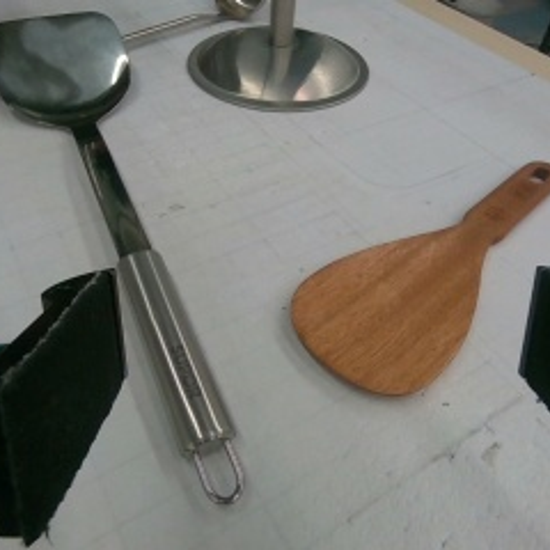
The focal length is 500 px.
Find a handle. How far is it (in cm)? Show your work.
Position in the image: (512, 200)
Edge pixels: (499, 185), (526, 214)
Size in the image = √((526 − 499)² + (214 − 185)²) = 40 px
Actual size ≈ 2.4 cm
Depth = focal length × actual size ÷ size in the image = 500 × 2.4 ÷ 40 = 30.0 cm
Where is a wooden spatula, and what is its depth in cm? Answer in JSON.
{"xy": [383, 308], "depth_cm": 23.4}
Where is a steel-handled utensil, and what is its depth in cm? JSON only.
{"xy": [63, 85], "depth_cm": 34.0}
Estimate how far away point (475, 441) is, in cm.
19.9
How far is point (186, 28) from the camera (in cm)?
45.2
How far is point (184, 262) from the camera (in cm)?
25.7
